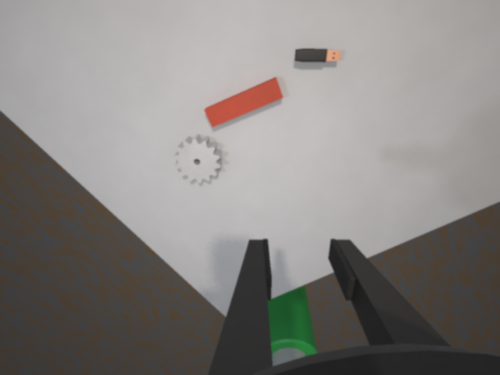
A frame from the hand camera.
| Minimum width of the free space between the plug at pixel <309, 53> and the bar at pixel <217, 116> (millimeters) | 21 |
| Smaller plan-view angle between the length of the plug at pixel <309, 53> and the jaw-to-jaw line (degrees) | 1 |
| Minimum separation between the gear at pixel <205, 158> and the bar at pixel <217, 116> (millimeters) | 15 |
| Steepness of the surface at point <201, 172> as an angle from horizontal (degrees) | 0 |
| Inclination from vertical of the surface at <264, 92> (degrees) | 90 |
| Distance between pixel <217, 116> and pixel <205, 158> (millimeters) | 45 |
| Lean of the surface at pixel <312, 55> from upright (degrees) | 90 |
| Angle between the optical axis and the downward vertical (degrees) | 28 |
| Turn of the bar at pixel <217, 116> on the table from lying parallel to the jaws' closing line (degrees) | 23 |
